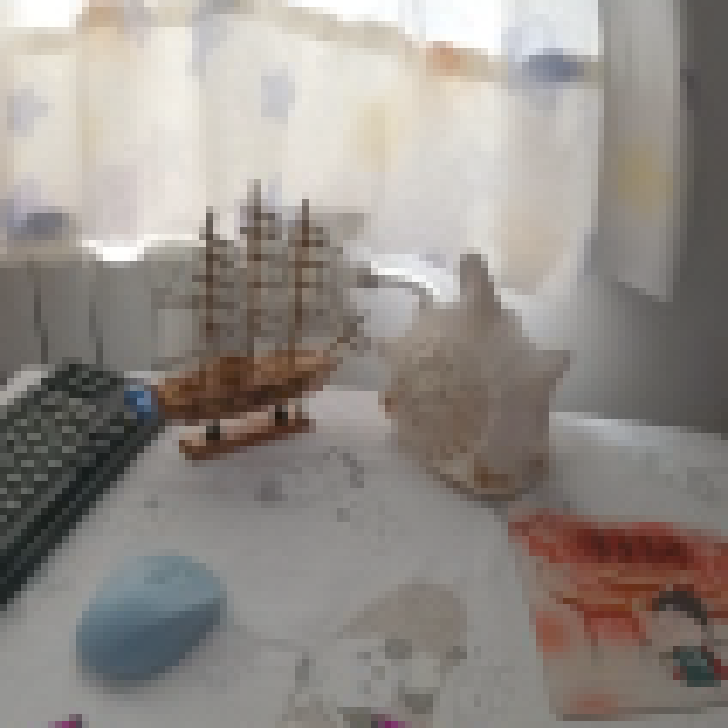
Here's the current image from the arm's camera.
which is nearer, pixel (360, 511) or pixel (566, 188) Pixel (360, 511)
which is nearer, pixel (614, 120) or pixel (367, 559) Pixel (367, 559)
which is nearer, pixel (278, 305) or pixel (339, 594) Pixel (339, 594)
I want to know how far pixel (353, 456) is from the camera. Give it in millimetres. 542 mm
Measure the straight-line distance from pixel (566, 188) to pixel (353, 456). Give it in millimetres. 423 mm
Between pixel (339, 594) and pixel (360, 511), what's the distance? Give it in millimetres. 93 mm
